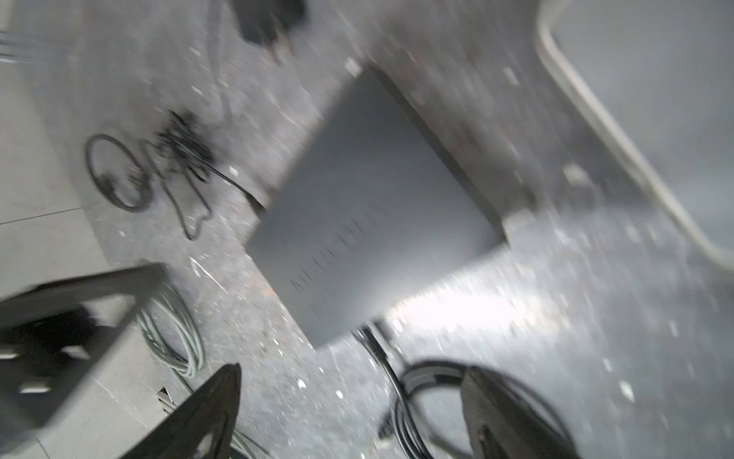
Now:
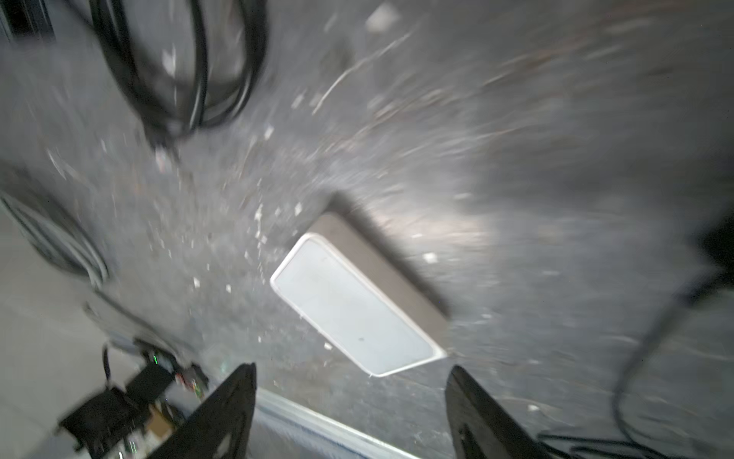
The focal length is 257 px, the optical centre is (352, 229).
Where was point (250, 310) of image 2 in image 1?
[359, 421]
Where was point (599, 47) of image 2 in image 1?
out of view
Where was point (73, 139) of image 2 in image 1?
[222, 248]
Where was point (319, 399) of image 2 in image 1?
out of view
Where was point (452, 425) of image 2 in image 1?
on the gripper
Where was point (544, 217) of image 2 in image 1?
out of view
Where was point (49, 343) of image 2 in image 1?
[124, 428]
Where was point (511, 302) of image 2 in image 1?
out of view
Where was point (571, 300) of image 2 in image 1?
out of view
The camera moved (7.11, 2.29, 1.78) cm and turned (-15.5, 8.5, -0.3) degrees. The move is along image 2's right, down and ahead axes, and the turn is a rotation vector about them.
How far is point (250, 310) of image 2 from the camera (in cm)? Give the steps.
Match in image 1: (359, 421)
Lens distortion: small, but non-square pixels can throw off triangulation
Depth ≈ 26.2 cm
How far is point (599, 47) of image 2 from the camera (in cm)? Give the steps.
Match in image 1: out of view, so can't triangulate
Depth ≈ 7.9 cm
